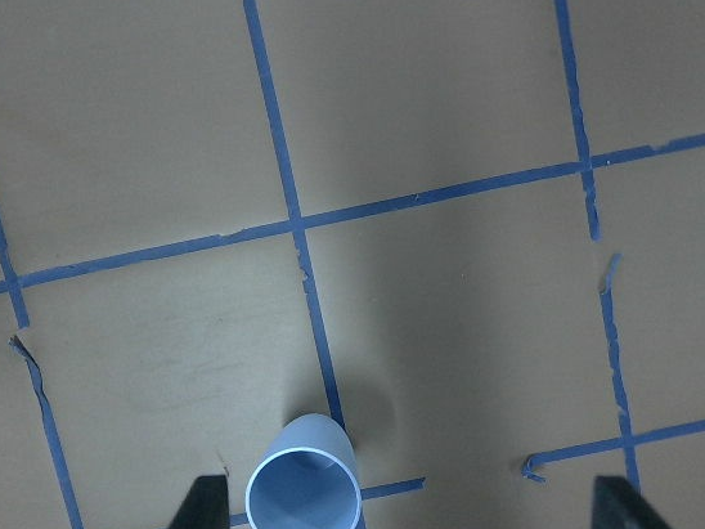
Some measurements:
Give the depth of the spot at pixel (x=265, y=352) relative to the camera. The depth is 19.7 inches.
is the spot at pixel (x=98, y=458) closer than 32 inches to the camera Yes
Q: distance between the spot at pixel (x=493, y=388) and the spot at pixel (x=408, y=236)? Best guess: 5.8 inches.
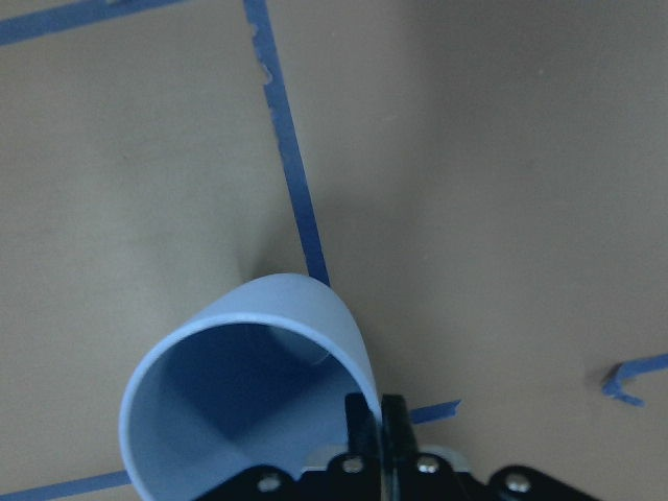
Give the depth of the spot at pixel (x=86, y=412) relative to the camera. The depth is 10.7 inches.
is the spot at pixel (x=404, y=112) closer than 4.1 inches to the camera No
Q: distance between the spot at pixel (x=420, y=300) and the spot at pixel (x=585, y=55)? Best guess: 5.7 inches.
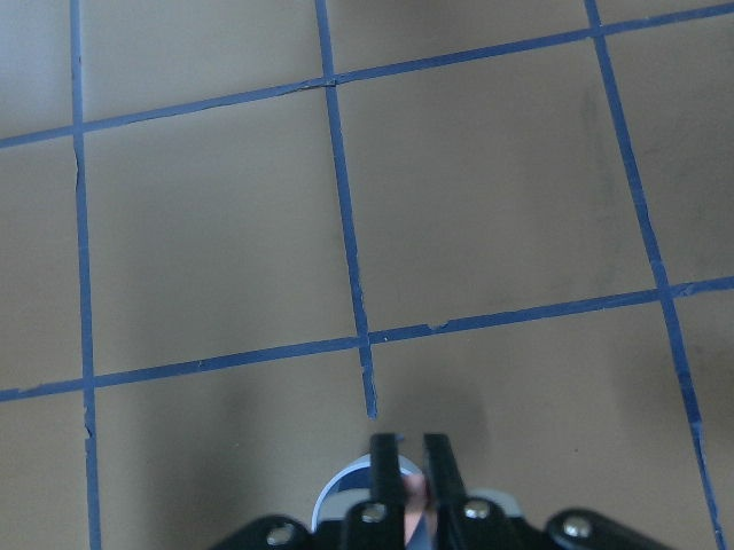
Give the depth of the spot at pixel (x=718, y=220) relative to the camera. The depth is 17.0 inches.
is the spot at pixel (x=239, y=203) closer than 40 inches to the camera Yes
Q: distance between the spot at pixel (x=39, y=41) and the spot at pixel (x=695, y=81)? Best guess: 24.2 inches.
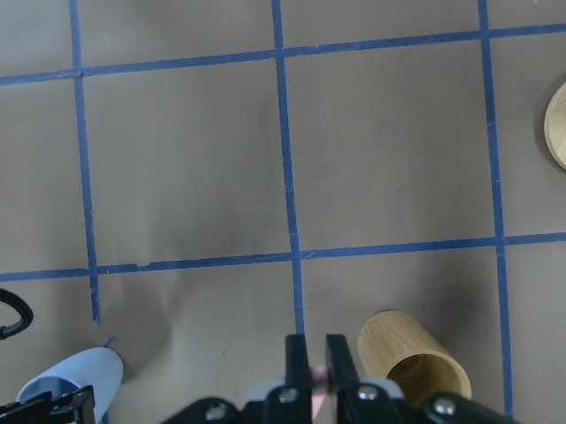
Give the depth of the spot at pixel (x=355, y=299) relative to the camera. The depth is 19.0 inches.
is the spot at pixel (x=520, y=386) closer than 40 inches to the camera Yes
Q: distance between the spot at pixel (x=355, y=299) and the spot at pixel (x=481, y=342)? Best guess: 6.1 inches.
